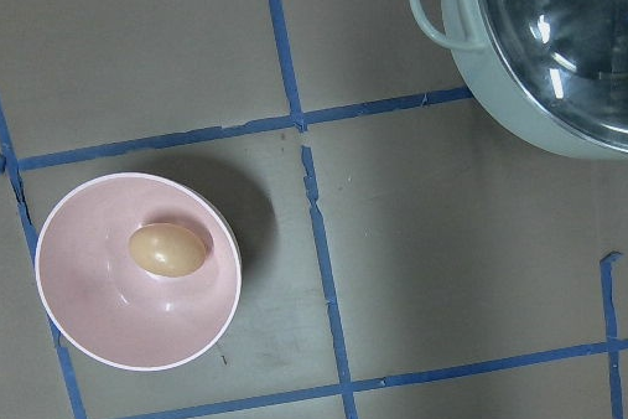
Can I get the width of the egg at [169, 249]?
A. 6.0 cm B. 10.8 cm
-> A
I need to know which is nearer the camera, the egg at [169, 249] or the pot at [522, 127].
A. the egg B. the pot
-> B
